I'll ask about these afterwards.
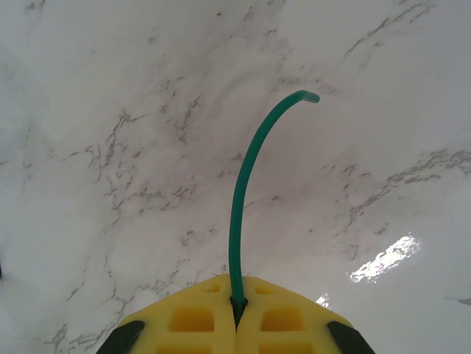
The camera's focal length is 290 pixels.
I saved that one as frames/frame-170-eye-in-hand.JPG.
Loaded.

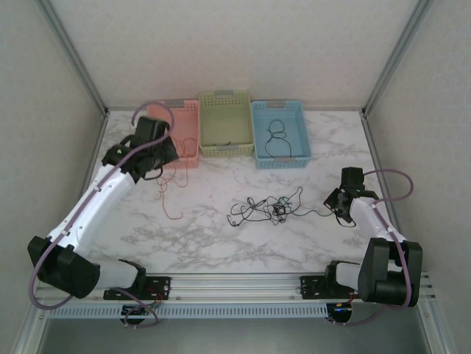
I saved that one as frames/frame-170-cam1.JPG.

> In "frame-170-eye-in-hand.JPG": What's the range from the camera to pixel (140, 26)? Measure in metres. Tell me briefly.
Seen from the camera, pixel (140, 26) lies at a depth of 0.126 metres.
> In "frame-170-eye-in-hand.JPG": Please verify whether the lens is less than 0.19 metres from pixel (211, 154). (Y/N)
Y
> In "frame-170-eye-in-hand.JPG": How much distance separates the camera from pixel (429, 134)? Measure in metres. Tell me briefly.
Along the camera's viewing axis, pixel (429, 134) is 0.112 metres out.
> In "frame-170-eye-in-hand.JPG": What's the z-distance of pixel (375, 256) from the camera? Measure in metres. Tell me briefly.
Pixel (375, 256) has a depth from the camera of 0.120 metres.
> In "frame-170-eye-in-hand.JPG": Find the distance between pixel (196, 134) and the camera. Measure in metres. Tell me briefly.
Pixel (196, 134) appears at a camera distance of 0.127 metres.
